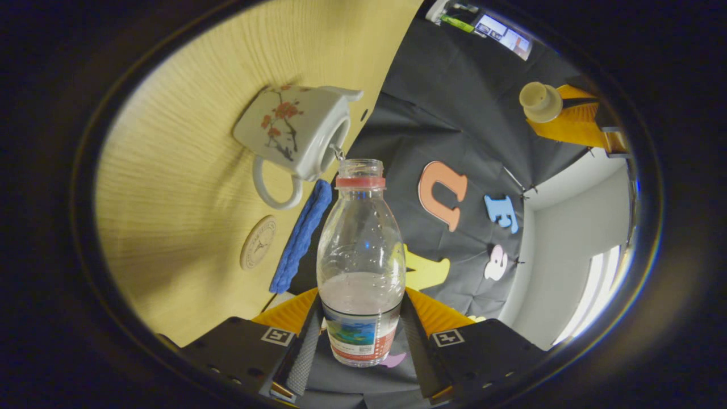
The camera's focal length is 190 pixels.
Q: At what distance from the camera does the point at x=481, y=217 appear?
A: around 91.6 centimeters
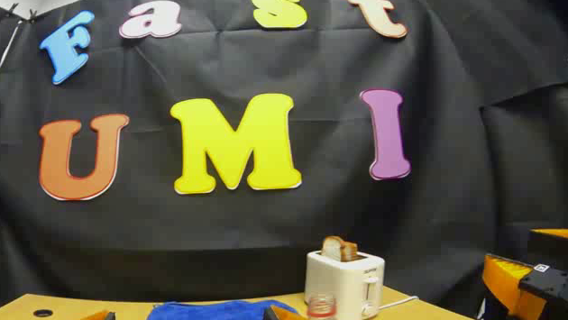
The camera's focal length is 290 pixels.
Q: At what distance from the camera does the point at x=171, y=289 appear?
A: around 63.2 centimeters
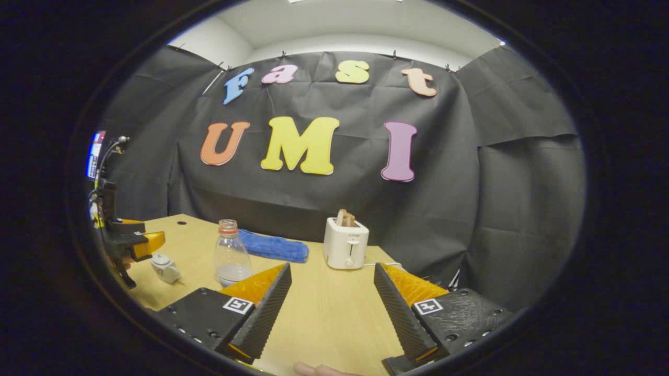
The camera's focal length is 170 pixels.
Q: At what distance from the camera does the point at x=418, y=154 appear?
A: around 70.3 centimeters
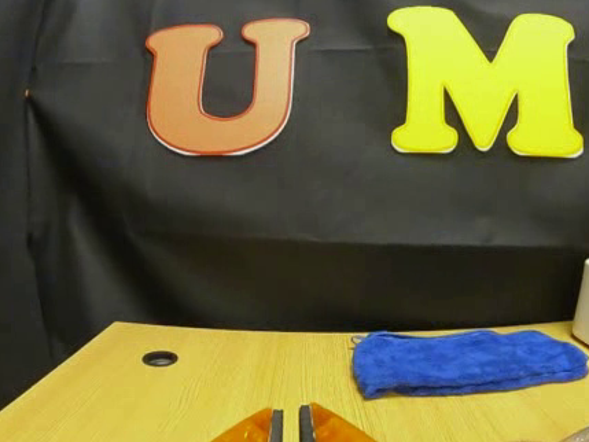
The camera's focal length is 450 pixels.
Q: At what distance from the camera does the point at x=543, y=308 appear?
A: around 67.1 centimeters
